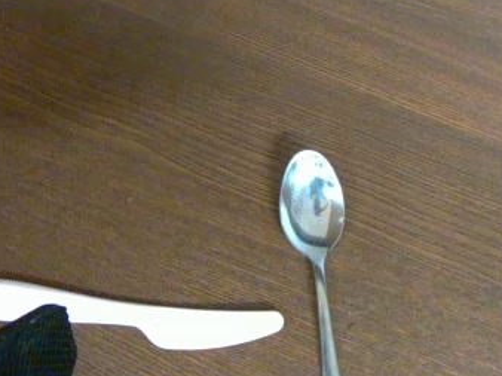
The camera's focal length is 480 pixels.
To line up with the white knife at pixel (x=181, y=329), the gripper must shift left.
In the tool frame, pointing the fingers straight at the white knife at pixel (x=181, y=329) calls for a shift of 7 centimetres to the left and 14 centimetres down.
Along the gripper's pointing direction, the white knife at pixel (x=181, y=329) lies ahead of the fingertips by 13 centimetres.
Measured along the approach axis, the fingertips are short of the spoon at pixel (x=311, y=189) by 19 centimetres.
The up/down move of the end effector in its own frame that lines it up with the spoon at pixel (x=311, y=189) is 7 centimetres down.
